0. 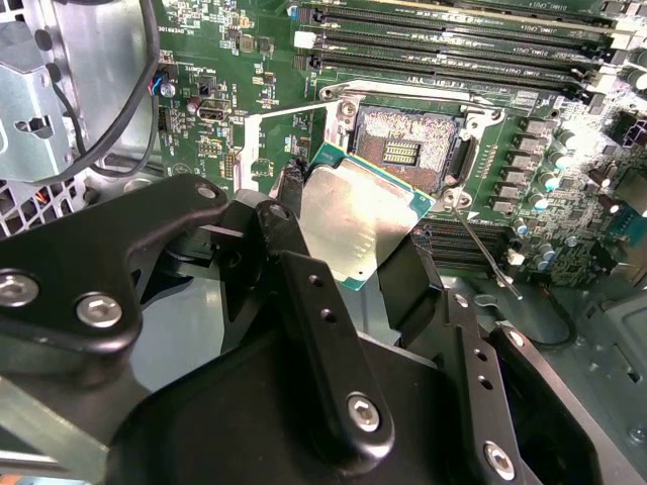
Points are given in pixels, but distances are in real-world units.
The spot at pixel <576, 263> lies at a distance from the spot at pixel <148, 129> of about 30.3 cm.
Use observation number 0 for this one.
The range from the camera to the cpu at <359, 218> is 14.1 cm.
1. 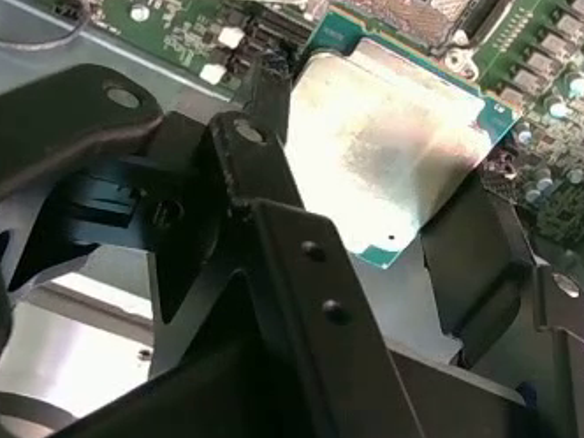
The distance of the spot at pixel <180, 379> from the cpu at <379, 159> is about 8.2 cm.
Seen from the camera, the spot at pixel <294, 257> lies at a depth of 8.6 cm.
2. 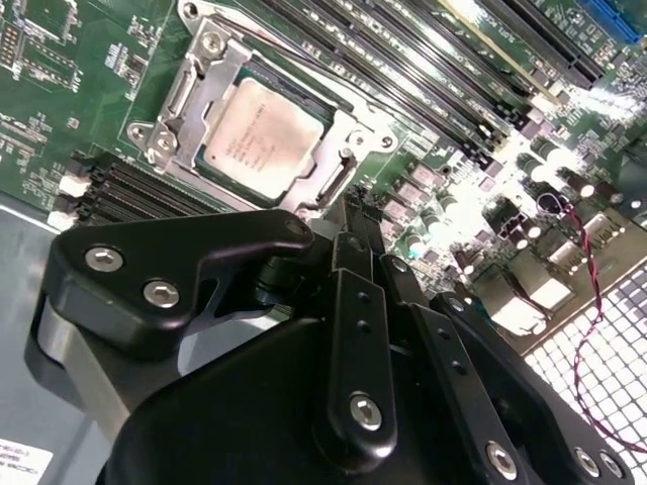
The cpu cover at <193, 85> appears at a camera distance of 15.9 cm.
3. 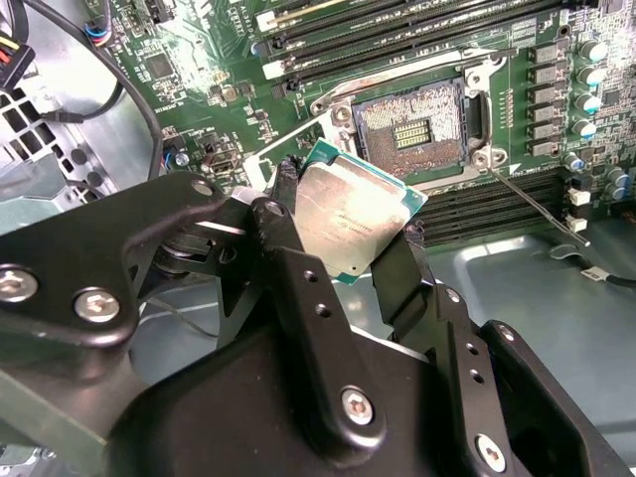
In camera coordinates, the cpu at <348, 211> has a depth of 14.3 cm.
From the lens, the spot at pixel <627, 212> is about 24.5 cm away.
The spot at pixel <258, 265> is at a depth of 9.9 cm.
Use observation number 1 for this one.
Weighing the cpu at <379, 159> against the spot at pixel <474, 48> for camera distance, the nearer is the cpu at <379, 159>.
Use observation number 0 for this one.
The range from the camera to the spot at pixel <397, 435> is 7.1 cm.
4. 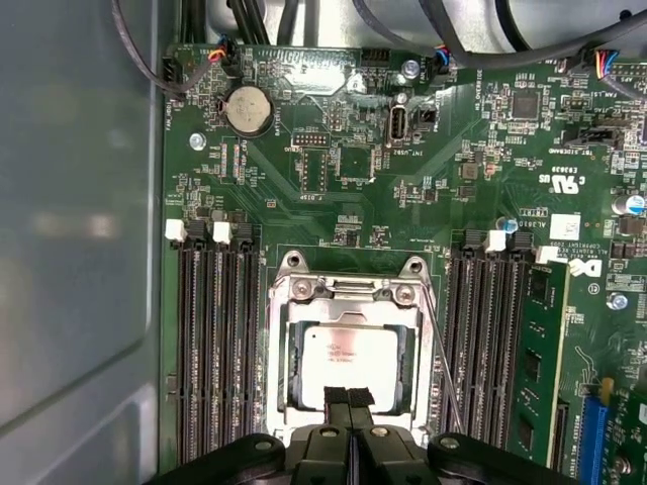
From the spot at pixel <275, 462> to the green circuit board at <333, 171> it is 12.2 cm.
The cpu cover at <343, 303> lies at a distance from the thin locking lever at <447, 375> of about 5.9 cm.
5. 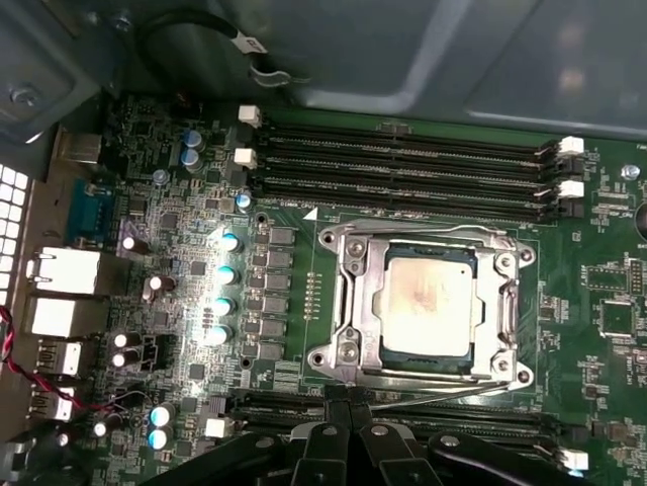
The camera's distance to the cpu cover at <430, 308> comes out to 17.7 cm.
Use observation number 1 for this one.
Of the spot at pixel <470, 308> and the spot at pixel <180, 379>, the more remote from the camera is the spot at pixel <470, 308>.
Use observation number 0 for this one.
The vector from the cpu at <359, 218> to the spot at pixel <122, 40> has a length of 17.5 cm.
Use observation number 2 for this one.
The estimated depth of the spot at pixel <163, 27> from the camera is 15.3 cm.
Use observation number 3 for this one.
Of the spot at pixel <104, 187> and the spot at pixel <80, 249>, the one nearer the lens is the spot at pixel <80, 249>.
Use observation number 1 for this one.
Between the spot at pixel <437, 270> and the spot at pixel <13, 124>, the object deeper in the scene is the spot at pixel <437, 270>.
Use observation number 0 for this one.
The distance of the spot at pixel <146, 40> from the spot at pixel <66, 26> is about 5.4 cm.
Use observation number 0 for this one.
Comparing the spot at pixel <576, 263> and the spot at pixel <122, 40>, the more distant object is the spot at pixel <576, 263>.
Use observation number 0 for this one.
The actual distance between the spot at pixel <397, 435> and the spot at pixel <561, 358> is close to 22.4 cm.
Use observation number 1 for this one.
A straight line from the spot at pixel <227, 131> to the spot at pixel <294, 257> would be 3.4 cm long.
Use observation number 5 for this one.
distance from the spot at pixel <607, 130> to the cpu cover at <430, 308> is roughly 12.6 cm
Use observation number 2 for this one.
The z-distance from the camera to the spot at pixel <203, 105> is 16.2 cm.
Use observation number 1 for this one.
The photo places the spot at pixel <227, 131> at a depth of 11.3 cm.
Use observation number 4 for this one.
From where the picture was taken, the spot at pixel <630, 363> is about 18.3 cm away.
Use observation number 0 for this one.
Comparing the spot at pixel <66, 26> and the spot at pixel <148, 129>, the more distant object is the spot at pixel <148, 129>.
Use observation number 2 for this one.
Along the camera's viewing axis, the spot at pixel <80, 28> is 15.3 cm out.
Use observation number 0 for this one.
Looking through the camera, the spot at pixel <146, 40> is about 19.6 cm away.
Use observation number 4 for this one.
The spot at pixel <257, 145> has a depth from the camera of 18.1 cm.
